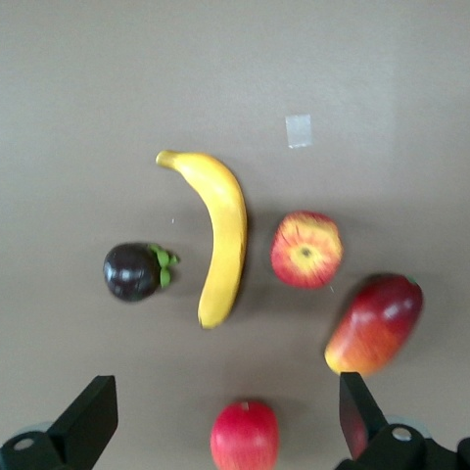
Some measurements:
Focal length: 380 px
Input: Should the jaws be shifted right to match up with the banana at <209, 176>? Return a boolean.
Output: False
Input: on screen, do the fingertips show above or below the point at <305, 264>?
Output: The fingertips appear below the point at <305, 264> in the image.
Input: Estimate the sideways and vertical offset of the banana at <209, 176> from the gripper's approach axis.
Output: Aligning the claw with the banana at <209, 176> in the tool frame takes 1.3 inches left and 4.1 inches up.
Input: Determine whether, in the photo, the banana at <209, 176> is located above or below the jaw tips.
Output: In the photo, the banana at <209, 176> is above the jaw tips.
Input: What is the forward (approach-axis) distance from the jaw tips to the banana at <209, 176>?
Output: Counting only the direction the gripper points, the banana at <209, 176> is ahead of the jaw tips by 8.4 inches.
